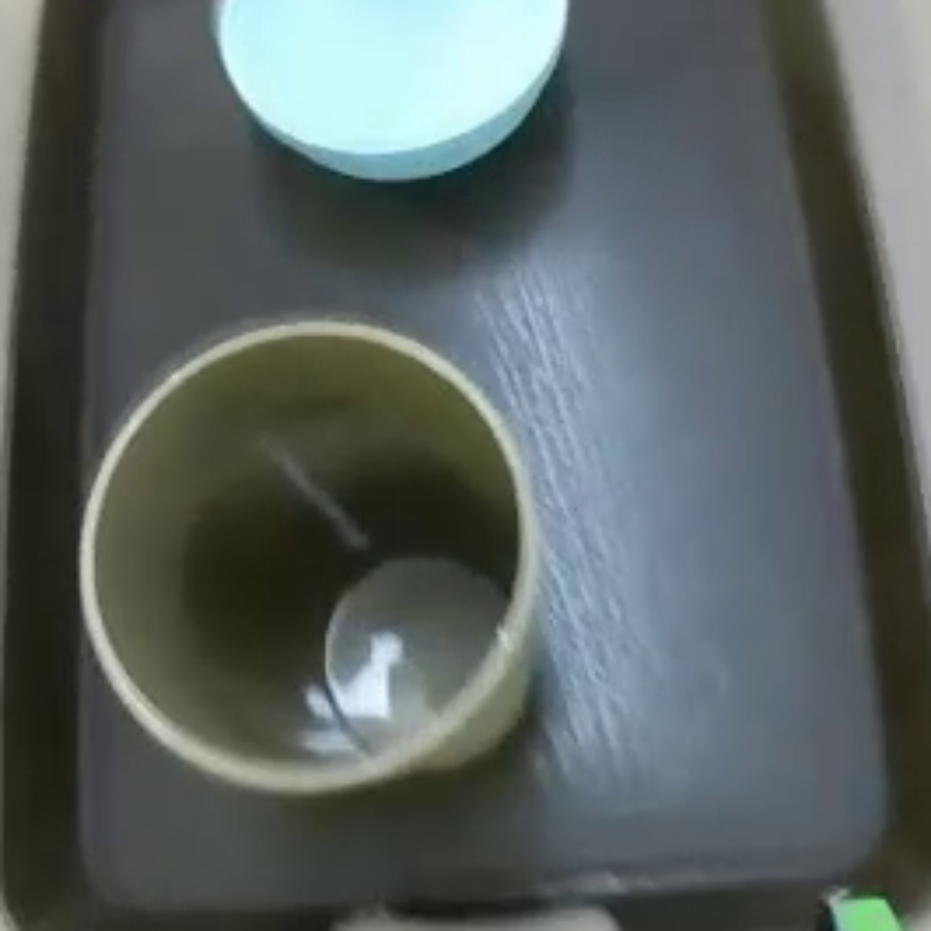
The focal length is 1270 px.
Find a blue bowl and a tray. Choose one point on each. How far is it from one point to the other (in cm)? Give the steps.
Blue bowl: pixel (390, 5), depth: about 39.4 cm
Tray: pixel (645, 274), depth: about 41.0 cm
Offset across the image: about 12.2 cm
Depth offset = 41.0 - 39.4 = 1.6 cm
Distance = sqrt(offset across the image^2 + depth offset^2) = sqrt(12.2^2 + 1.6^2) = 12.3 cm
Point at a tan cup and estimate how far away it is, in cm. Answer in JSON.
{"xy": [313, 456], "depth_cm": 30.0}
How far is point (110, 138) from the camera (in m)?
0.457
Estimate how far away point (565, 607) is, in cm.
38.5
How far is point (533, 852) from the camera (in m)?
0.366
